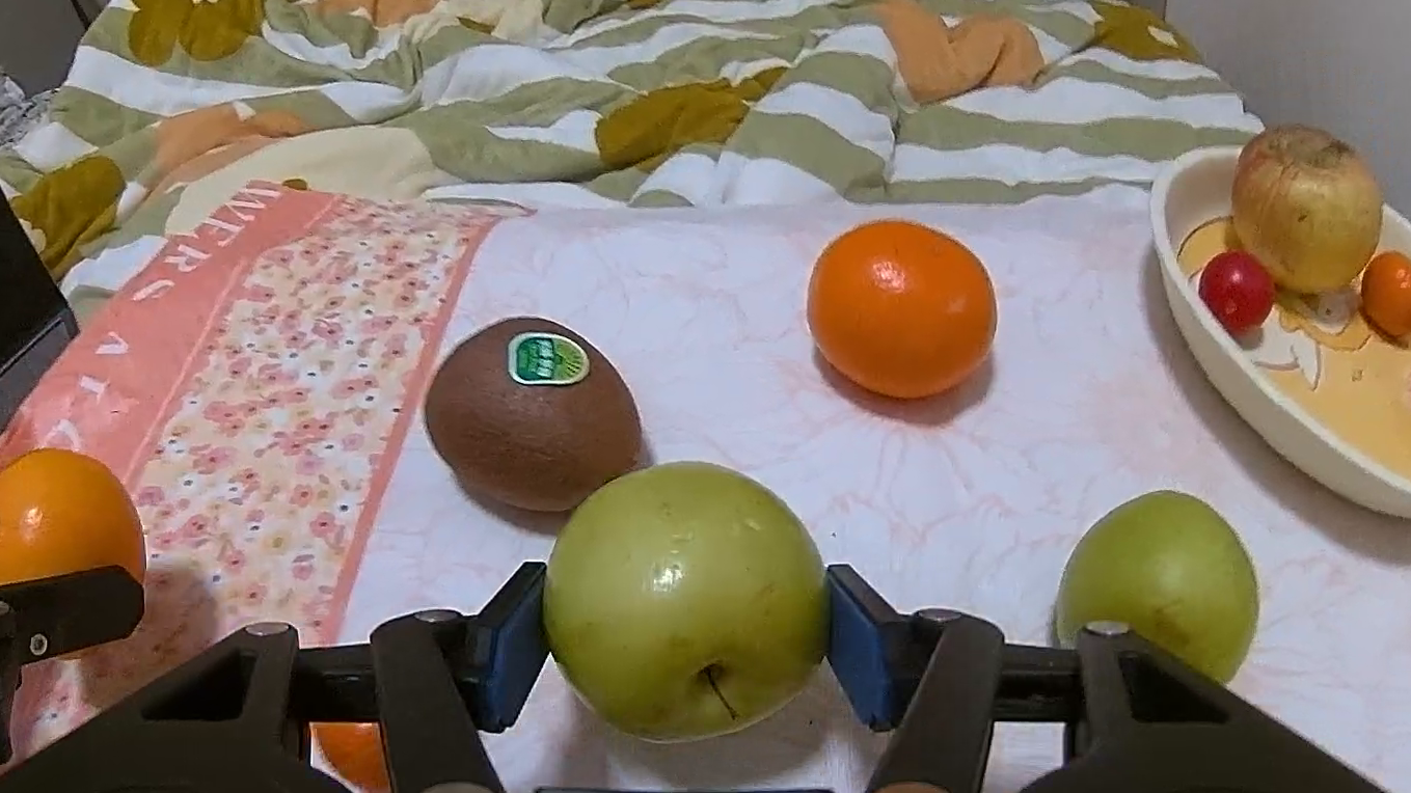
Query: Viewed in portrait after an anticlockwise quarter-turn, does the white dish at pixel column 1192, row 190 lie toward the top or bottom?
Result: top
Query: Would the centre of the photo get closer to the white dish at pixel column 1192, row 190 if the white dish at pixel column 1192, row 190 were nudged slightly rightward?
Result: no
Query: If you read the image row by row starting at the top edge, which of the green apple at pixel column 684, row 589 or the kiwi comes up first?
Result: the kiwi
